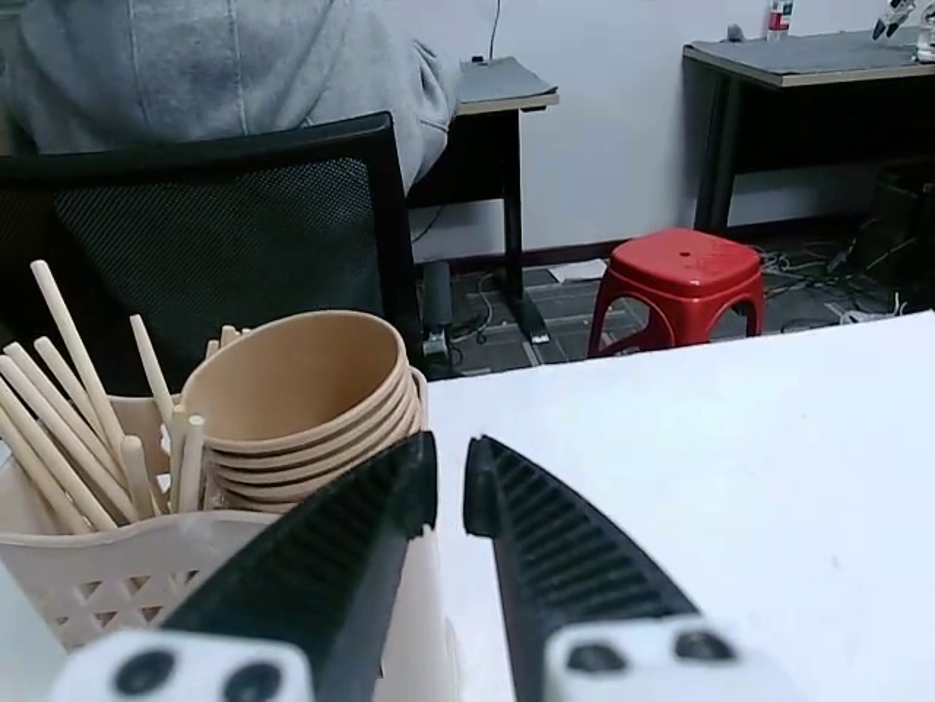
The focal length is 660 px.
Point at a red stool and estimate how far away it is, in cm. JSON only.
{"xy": [687, 274], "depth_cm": 130.7}
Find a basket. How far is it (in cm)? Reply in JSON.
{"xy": [121, 578], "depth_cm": 21.0}
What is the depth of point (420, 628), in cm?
25.6
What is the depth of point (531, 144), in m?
2.041
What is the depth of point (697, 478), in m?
0.419
